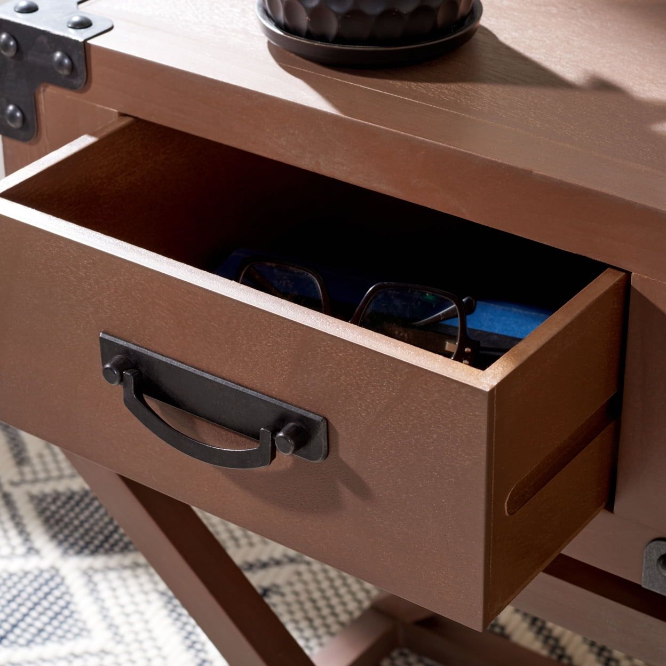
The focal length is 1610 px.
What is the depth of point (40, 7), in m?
0.909
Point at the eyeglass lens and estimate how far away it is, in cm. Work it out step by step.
Position in the image: (414, 319)
Edge pixels: (367, 304), (458, 331)
Apparent size = √((458 − 367)² + (331 − 304)²) = 95 px
Actual size ≈ 5.2 cm
Distance = focal length × actual size ÷ apparent size = 1610 × 5.2 ÷ 95 = 88.1 cm
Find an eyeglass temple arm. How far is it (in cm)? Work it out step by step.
Position in the image: (449, 312)
Edge pixels: (412, 325), (475, 301)
Apparent size = √((475 − 412)² + (325 − 301)²) = 67 px
Actual size ≈ 3.7 cm
Distance = focal length × actual size ÷ apparent size = 1610 × 3.7 ÷ 67 = 88.9 cm
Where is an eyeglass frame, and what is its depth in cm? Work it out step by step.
Position in the image: (464, 333)
Edge pixels: (244, 263), (477, 341)
Apparent size = √((477 − 244)² + (341 − 263)²) = 246 px
Actual size ≈ 13.2 cm
Distance = focal length × actual size ÷ apparent size = 1610 × 13.2 ÷ 246 = 86.4 cm
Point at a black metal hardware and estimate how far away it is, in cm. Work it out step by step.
Position in the image: (211, 409)
Edge pixels: (103, 365), (325, 455)
Apparent size = √((325 − 103)² + (455 − 365)²) = 240 px
Actual size ≈ 11.5 cm
Distance = focal length × actual size ÷ apparent size = 1610 × 11.5 ÷ 240 = 77.1 cm
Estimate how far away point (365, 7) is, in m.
0.813
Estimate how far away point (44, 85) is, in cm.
90.6
